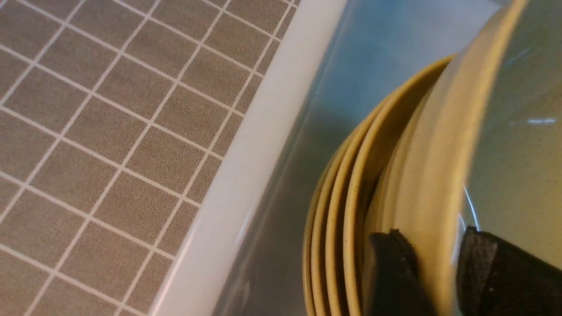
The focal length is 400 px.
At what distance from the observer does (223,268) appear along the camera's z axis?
0.144 metres

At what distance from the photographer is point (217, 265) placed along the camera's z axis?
14.4cm

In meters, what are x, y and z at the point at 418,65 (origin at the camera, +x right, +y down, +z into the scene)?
(0.129, -0.093, 0.379)

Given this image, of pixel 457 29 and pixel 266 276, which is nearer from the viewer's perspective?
pixel 266 276

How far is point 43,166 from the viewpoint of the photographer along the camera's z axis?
0.285m

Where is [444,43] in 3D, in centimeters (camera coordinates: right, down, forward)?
(15.9, -11.8, 39.4)

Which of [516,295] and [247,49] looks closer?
[516,295]

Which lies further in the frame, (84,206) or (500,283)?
(84,206)

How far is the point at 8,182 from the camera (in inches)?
10.85

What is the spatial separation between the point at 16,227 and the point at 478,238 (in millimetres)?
285

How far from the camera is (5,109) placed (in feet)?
0.952

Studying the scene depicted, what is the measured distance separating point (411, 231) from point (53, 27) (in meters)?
0.320

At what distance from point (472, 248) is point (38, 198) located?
28.0 centimetres

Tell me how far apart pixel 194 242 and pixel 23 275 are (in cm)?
18.8

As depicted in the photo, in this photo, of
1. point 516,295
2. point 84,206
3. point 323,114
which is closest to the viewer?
point 516,295

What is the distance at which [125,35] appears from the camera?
330mm

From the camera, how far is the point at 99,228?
0.280 metres

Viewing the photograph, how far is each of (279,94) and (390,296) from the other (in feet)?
0.344

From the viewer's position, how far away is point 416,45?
15.17 inches

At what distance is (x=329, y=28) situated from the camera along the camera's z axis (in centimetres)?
18.8

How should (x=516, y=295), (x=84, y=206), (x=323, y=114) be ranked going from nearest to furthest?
(x=516, y=295) < (x=84, y=206) < (x=323, y=114)

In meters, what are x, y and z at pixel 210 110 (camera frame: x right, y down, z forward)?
(-0.060, -0.043, 0.327)
